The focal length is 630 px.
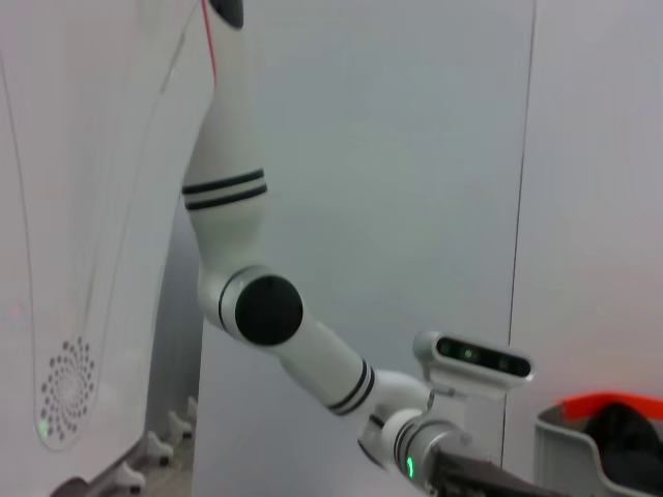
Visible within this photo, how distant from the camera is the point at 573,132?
0.801 meters

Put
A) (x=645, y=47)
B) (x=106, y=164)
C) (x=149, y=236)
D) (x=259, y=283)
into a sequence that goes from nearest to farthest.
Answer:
(x=106, y=164), (x=149, y=236), (x=259, y=283), (x=645, y=47)

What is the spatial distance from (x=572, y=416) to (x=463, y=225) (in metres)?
0.263

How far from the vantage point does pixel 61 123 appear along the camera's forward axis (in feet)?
0.777

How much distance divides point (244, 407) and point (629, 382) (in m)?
0.490

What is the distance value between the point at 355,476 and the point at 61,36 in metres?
0.713

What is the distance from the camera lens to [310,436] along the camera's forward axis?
0.829 meters

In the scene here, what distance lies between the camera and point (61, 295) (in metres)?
0.252

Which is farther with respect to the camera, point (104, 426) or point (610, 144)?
point (610, 144)

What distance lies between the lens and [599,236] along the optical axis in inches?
31.35

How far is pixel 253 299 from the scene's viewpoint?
1.680 feet

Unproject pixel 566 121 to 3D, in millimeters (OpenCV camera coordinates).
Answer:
(289, -164, 802)

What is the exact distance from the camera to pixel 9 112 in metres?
0.206

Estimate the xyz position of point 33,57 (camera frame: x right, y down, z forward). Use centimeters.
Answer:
(-10.4, -6.6, 21.5)

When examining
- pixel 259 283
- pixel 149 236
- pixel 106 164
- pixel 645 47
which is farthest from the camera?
pixel 645 47

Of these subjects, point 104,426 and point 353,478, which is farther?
point 353,478

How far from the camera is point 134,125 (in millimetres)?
299

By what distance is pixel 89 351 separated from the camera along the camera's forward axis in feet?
0.927

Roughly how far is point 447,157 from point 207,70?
1.556 feet

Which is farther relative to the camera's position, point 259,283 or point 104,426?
point 259,283

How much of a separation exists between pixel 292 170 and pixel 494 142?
265 millimetres

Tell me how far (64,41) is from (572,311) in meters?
0.709

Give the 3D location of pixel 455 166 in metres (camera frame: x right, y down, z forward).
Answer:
(0.152, -0.110, 0.816)
